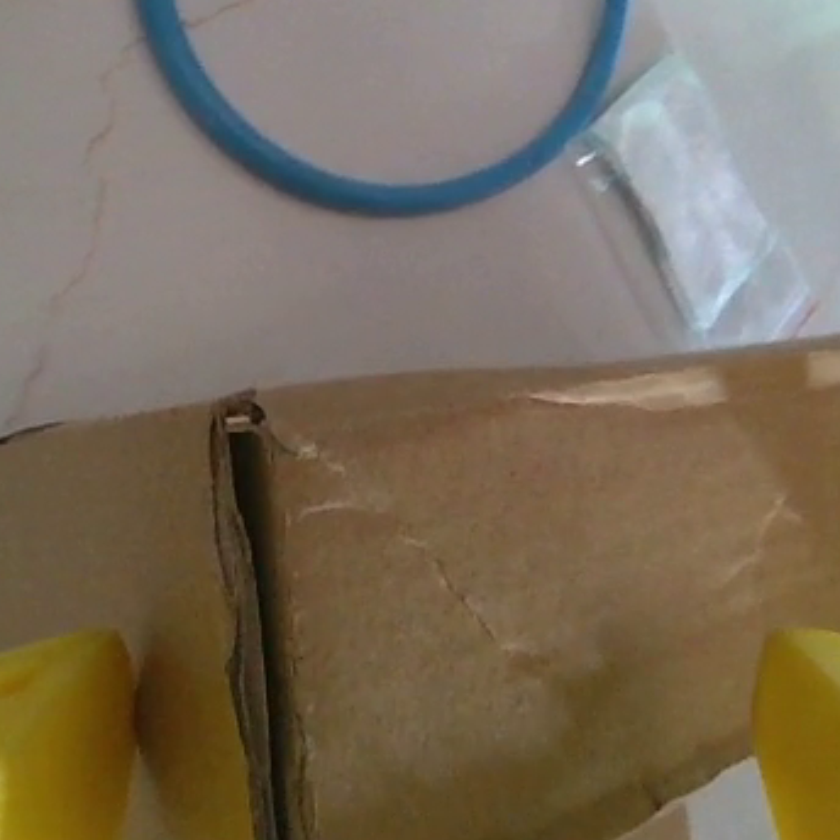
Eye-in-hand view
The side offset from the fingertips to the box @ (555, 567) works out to 0.4 inches to the right.
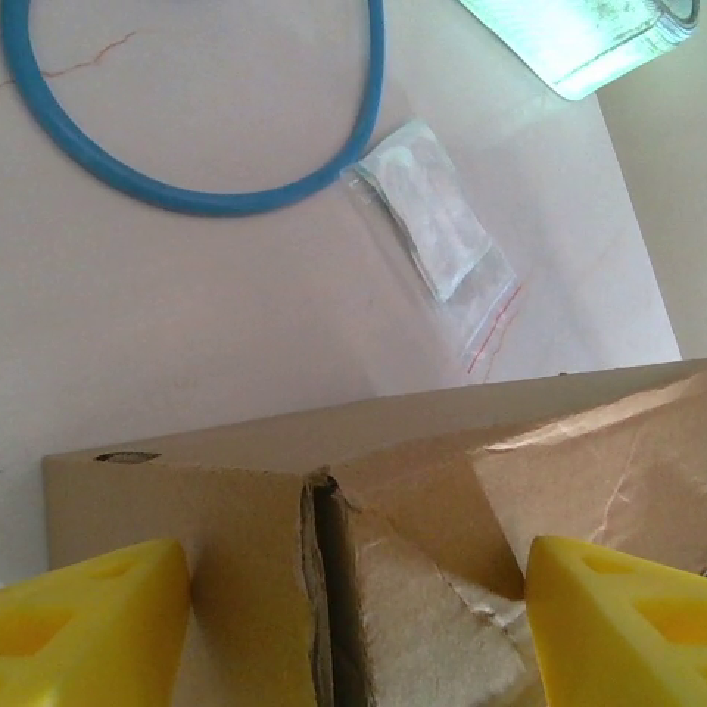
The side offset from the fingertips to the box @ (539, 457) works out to 1.2 inches to the right.
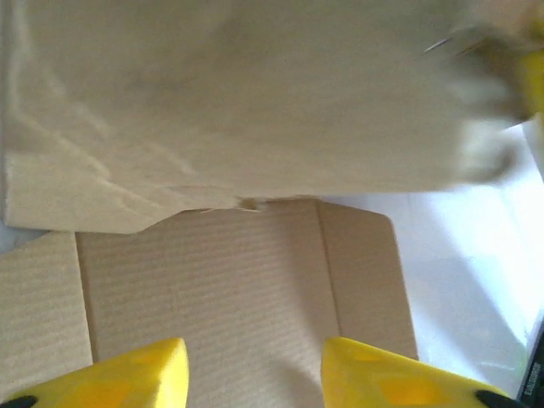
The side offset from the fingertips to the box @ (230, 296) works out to 0.4 inches to the left.
